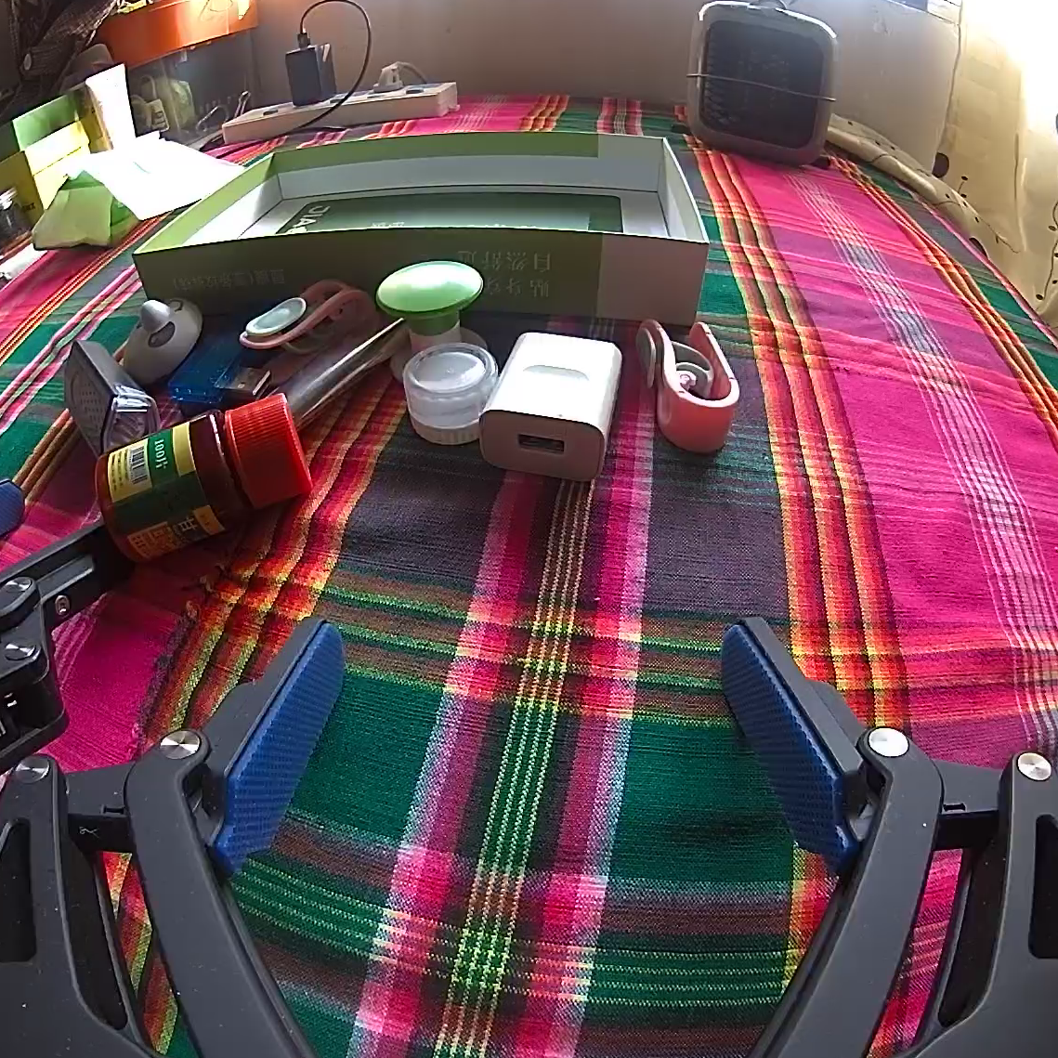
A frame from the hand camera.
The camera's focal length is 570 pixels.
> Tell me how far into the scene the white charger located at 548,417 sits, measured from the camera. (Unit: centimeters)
Close to 14.3 centimeters.
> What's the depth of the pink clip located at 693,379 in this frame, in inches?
Roughly 6.3 inches.
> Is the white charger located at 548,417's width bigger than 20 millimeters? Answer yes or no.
Yes
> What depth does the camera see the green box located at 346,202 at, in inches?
Its depth is about 11.9 inches.
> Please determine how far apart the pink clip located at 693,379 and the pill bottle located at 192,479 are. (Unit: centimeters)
roughly 13.9 centimeters
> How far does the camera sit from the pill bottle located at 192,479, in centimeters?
Around 12.3 centimeters.
